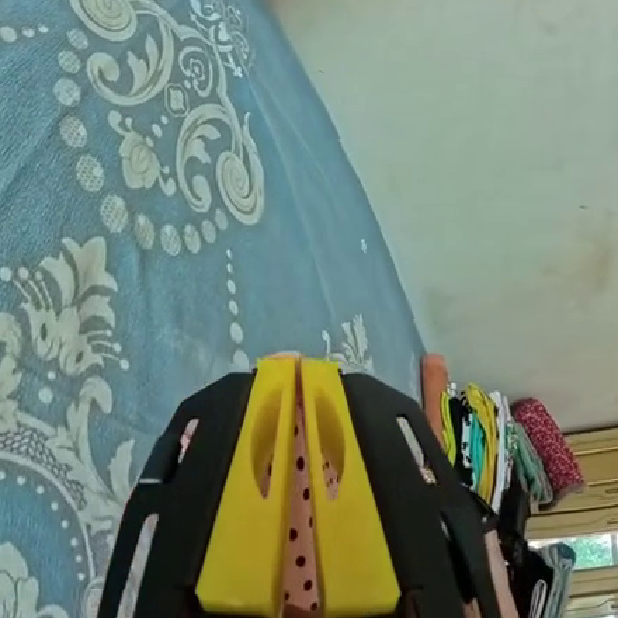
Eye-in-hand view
- farther object (pixel (86, 62) | pixel (542, 583)): Pixel (542, 583).
- pixel (549, 84)/pixel (82, 599) farther from lens: Pixel (549, 84).
- pixel (45, 570) distance to camera: 13.7 cm.
